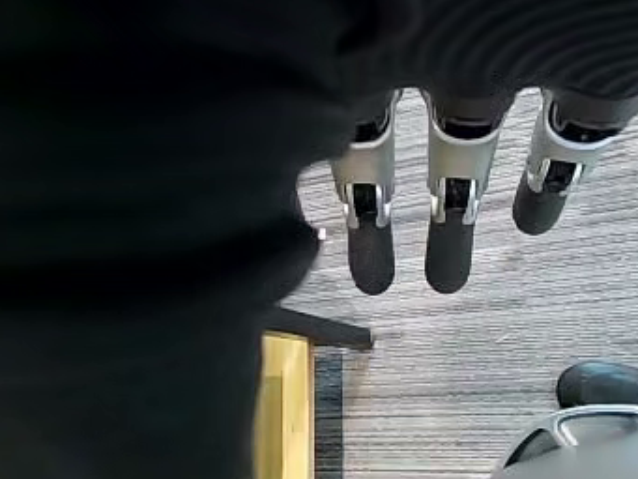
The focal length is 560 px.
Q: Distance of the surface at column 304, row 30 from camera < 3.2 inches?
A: Yes.
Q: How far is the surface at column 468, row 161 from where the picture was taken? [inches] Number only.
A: 6
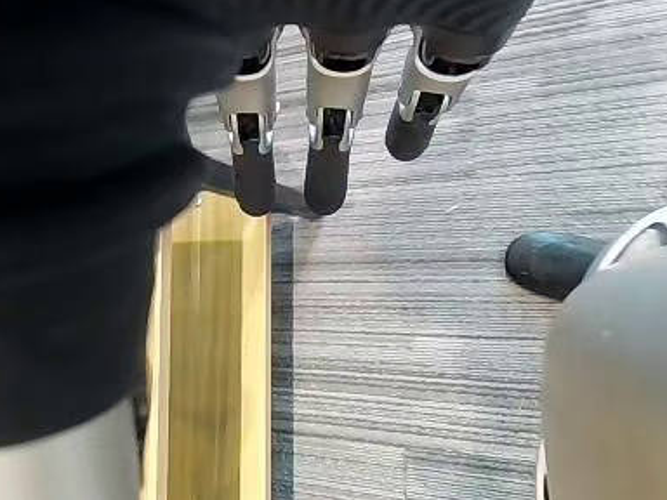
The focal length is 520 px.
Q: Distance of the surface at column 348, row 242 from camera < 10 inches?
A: No.
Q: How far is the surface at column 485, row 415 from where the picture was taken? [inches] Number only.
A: 21
